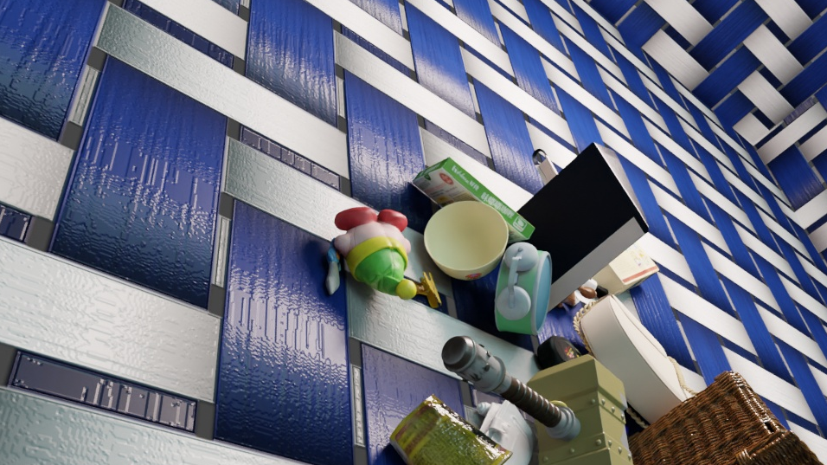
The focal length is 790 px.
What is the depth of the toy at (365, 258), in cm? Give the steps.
Edge pixels: (325, 288), (417, 288)
Physical size ~ 11.3 cm
Apparent size = 417 - 325 = 92 px
Distance = focal length * physical size / apparent size = 790 * 11.3 / 92 = 97.0 cm
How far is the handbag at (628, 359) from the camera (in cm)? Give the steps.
Edge pixels: (592, 301), (673, 408)
Physical size ~ 21.1 cm
Apparent size = sqrt((673 - 592)**2 + (408 - 301)**2) = 134 px
Distance = focal length * physical size / apparent size = 790 * 21.1 / 134 = 124.4 cm
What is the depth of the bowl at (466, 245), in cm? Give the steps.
Edge pixels: (423, 240), (508, 240)
Physical size ~ 12.2 cm
Apparent size = 508 - 423 = 85 px
Distance = focal length * physical size / apparent size = 790 * 12.2 / 85 = 113.4 cm
